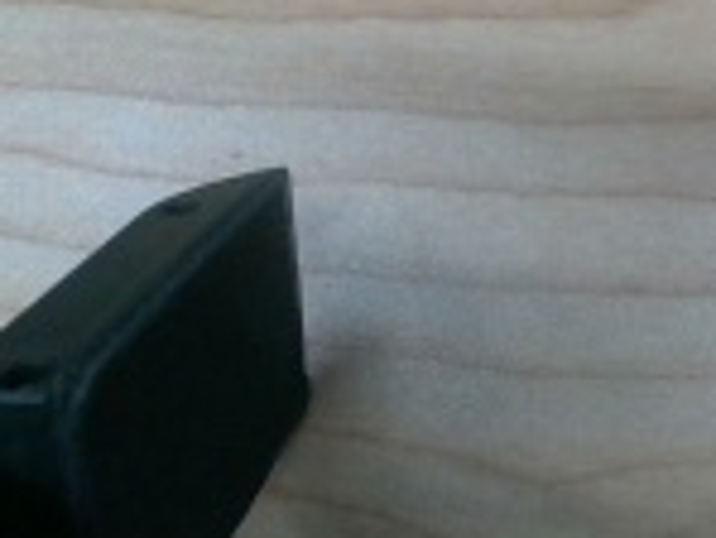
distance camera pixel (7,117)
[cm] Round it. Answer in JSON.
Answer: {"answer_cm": 13}
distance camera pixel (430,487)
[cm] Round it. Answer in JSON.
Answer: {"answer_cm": 10}
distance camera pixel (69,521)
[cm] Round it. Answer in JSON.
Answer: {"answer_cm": 7}
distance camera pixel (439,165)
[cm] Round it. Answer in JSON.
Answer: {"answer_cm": 12}
